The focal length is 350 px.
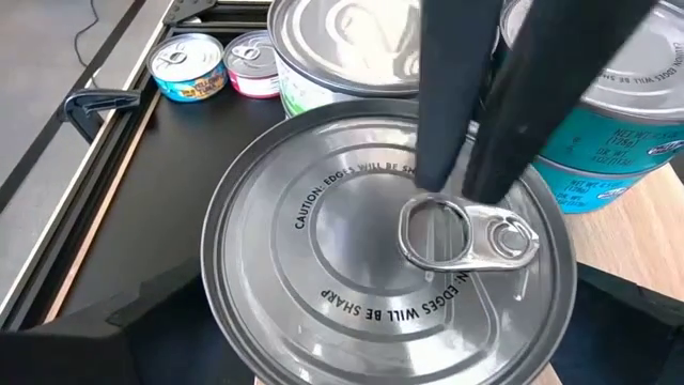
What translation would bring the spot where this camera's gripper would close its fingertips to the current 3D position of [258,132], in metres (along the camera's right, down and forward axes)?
(-0.102, -0.087, 0.258)

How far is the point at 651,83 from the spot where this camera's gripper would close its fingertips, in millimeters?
105

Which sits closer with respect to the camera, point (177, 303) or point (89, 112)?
point (177, 303)

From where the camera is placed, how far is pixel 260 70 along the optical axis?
376mm

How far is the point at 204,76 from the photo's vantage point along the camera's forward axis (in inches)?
14.71

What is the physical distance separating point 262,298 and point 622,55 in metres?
0.14

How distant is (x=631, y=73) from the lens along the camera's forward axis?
0.366ft

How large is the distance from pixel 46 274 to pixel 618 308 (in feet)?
1.20

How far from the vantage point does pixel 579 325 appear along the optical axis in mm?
77

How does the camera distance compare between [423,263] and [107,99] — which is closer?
[423,263]

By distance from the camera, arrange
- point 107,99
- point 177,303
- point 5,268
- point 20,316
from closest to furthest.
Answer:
point 177,303, point 20,316, point 107,99, point 5,268

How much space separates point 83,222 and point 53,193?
1.29 metres

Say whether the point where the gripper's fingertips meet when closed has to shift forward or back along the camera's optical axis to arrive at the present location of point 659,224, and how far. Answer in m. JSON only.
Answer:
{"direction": "forward", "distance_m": 0.040}

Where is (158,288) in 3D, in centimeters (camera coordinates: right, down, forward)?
(-4.0, 2.0, 7.3)

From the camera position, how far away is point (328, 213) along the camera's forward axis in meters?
0.09

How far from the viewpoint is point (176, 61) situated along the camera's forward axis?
380 millimetres

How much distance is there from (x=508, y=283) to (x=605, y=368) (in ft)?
0.08

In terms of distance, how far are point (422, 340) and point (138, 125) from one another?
15.55 inches

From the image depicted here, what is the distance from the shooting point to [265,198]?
3.57 inches

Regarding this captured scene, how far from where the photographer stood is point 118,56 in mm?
1672

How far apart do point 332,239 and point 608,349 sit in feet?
0.21

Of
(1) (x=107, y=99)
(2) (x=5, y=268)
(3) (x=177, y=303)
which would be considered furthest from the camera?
(2) (x=5, y=268)

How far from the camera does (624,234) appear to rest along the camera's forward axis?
14.7 centimetres

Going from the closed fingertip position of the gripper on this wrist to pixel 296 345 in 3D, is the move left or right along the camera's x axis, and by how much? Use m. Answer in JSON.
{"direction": "left", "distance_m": 0.021}

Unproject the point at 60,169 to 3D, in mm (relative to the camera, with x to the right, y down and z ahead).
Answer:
(-1108, -102, 1331)

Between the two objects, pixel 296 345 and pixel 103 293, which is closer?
pixel 296 345

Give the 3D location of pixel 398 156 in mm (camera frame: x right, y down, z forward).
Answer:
(14, -11, 94)
